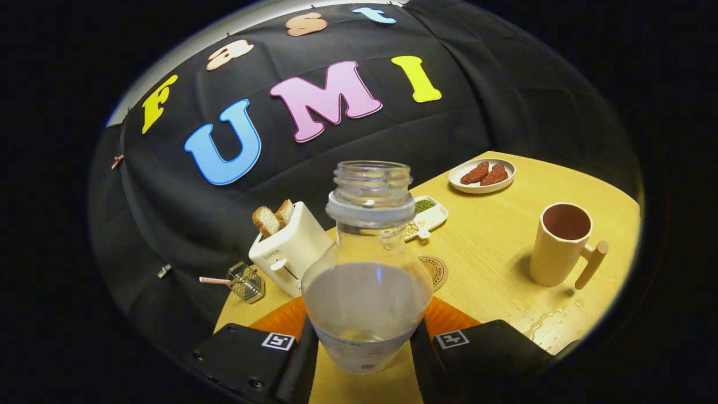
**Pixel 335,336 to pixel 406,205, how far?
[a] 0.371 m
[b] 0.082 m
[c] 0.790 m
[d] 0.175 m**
b

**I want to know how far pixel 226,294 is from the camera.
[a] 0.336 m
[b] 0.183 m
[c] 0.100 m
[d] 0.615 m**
d

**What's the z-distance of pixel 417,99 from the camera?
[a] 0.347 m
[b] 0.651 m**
b

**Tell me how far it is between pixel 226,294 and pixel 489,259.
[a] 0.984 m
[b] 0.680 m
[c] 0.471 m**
a

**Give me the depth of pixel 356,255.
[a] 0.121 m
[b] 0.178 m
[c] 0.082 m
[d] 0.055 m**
c

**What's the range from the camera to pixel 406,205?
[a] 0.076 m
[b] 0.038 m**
a

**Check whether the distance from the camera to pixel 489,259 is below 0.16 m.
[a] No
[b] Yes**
a

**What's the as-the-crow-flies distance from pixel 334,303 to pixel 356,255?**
0.029 m

